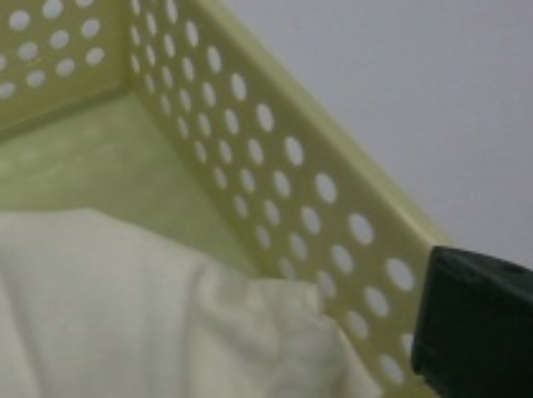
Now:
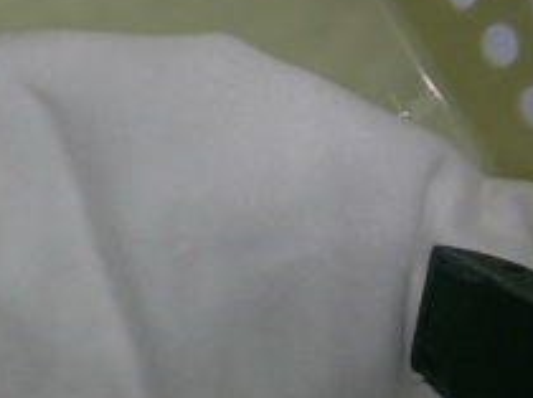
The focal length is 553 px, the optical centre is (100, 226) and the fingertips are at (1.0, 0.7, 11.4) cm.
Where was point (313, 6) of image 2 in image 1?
[155, 192]
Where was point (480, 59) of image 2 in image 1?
[238, 215]
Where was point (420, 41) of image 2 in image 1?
[216, 209]
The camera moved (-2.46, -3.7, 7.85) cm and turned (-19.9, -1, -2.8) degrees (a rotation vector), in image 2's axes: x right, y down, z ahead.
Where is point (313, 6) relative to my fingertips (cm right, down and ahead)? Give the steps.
Match in image 1: (155, 192)
Lens distortion: small
With the camera's turn undone = (155, 192) rotated by (19.9, 1, 2.8) degrees = (177, -10)
Parallax in x = 177 - 313 = -136 px
Pixels from centre = 177 - 100 = 77 px
Depth = (focal length * move right - pixels from centre * move ahead) / parallax = (553 * (-2.46) - 77 * 7.85) / (-136) = (-1360.38 - 604.45) / (-136) = -1964.83 / (-136) = 14.4 cm
Right of the camera = (x - centre x) * depth / focal length = (313 - 100) * 14.4 / 553 = 5.5 cm
Down from the camera = (y - centre y) * depth / focal length = (6 - 226) * 14.4 / 553 = -5.7 cm
Offset = (right, down, depth) - fingertips = (5.5, -5.7, 14.4) - (1.0, 0.7, 11.4) = (4.5, -6.4, 3.0) cm
If I closed now, would that point be between the fingertips? no
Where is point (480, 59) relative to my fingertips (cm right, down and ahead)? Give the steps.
Match in image 1: (238, 215)
Lens distortion: small
With the camera's turn undone = (238, 215) rotated by (19.9, 1, 2.8) degrees = (264, 21)
Parallax in x = 264 - 480 = -216 px
Pixels from centre = 264 - 100 = 164 px
Depth = (focal length * move right - pixels from centre * move ahead) / parallax = (553 * (-2.46) - 164 * 7.85) / (-216) = (-1360.38 - 1287.4) / (-216) = -2647.78 / (-216) = 12.3 cm
Right of the camera: about 8.6 cm
Down from the camera: about -3.8 cm
Offset = (right, down, depth) - fingertips = (8.6, -3.8, 12.3) - (1.0, 0.7, 11.4) = (7.6, -4.5, 0.9) cm
If I closed now, would that point be between the fingertips? no
